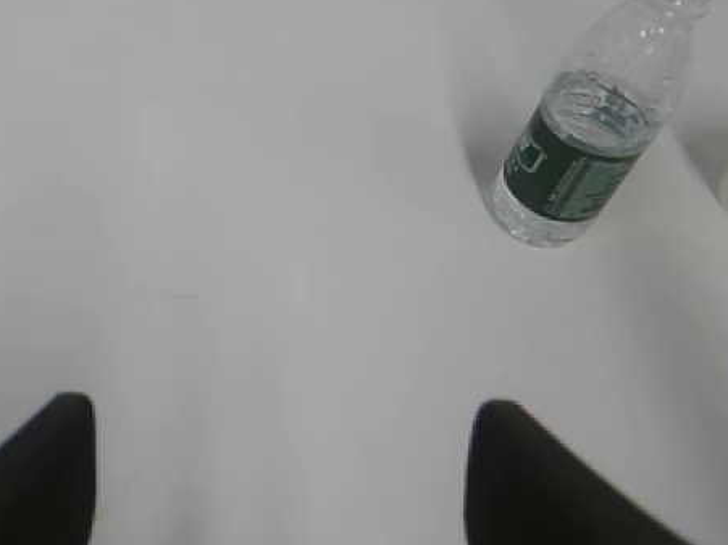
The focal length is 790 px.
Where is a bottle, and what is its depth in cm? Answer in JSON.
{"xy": [583, 137], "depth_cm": 37.1}
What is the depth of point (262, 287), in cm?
39.8
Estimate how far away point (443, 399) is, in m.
0.37
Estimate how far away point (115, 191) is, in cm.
42.7
